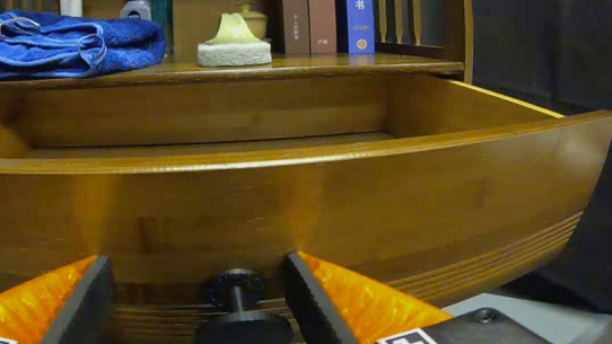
The range from the camera to the folded blue towel at (x=62, y=44) is 10 inches.
The actual distance between the surface at (x=268, y=90) and the folded blue towel at (x=62, y=44) is close to 9 inches.
The desk at (x=328, y=68) is at a depth of 13 inches.
Relative to the camera, the surface at (x=268, y=90) sits at a depth of 17 inches.
In this image, the depth of the surface at (x=496, y=16) is roughly 31 inches.
